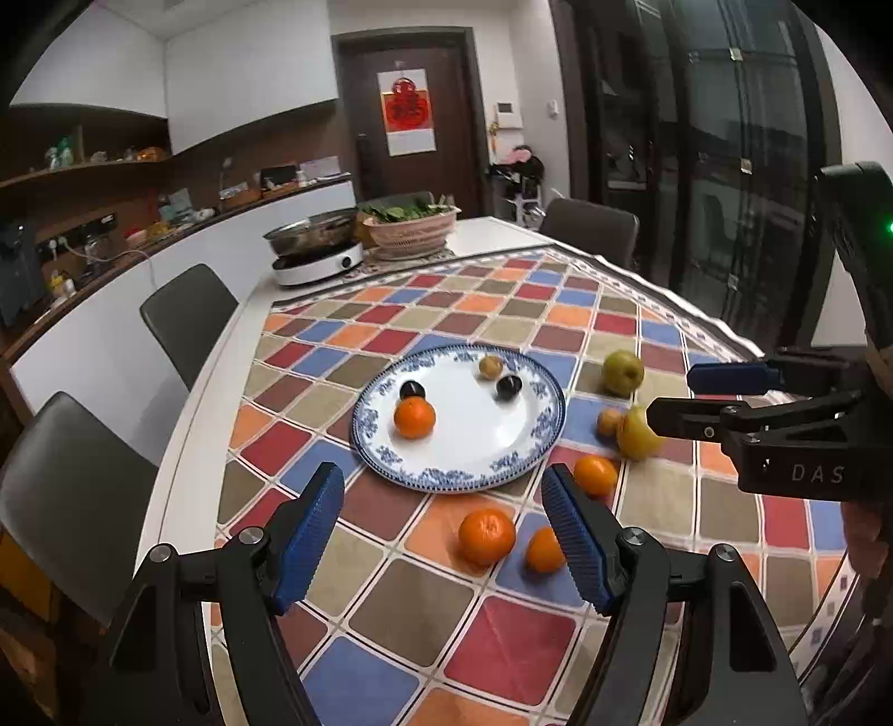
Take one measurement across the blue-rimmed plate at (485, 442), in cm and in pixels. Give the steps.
Actual size ~ 21.5 cm
Edge pixels: (351, 424), (565, 412)
Size in pixels = sqrt((565 - 351)**2 + (424 - 412)**2) = 214 px
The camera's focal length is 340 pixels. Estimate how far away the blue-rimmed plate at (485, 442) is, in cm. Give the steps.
Distance = focal length * actual size / size in pixels = 340 * 21.5 / 214 = 34.2 cm
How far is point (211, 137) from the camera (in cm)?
121.2
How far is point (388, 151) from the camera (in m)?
1.987
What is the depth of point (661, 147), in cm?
109.6
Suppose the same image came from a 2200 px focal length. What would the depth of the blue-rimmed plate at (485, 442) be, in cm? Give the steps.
Distance = focal length * actual size / size in pixels = 2200 * 21.5 / 214 = 221.0 cm
